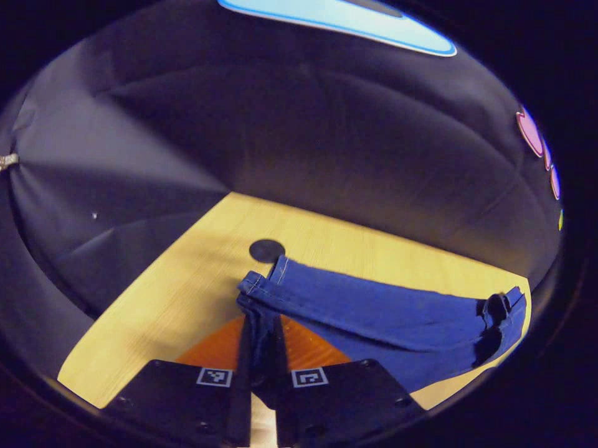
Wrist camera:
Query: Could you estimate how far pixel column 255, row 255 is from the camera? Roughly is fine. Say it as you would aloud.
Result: Two hundred eighty-six millimetres
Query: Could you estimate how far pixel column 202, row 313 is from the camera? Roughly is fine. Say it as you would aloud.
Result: One hundred ninety-four millimetres
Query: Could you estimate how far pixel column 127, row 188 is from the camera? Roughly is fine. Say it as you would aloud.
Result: Two hundred fifty millimetres
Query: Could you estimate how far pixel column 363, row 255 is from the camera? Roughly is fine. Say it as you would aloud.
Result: Three hundred twenty-five millimetres
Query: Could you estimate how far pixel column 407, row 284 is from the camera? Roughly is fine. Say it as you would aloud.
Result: Two hundred eighty-five millimetres
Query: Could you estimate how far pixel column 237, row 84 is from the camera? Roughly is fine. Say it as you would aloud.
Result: One hundred seventy-eight millimetres
